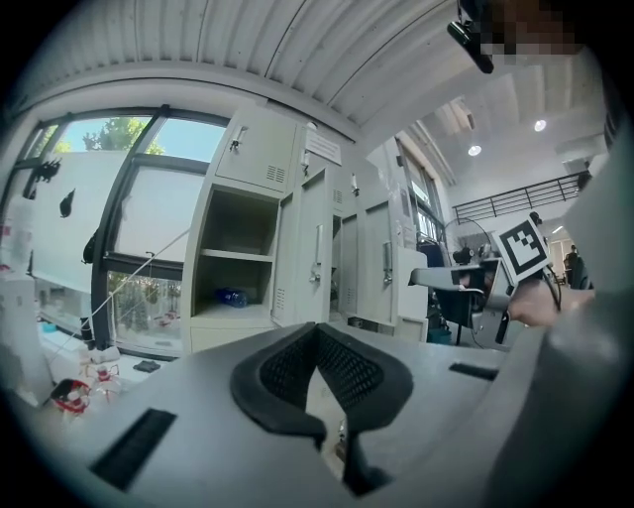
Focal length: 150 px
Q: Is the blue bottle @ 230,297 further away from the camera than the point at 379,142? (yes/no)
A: no
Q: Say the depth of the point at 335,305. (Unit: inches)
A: Its depth is about 25.1 in.
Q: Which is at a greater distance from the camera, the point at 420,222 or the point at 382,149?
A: The point at 420,222, I'd say.
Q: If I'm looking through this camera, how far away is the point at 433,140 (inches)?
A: Around 133.7 in.
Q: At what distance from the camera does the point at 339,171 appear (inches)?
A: 28.3 in.
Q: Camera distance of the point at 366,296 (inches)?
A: Around 20.2 in.
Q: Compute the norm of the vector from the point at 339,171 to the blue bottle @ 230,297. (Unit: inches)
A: I'd say 30.9 in.
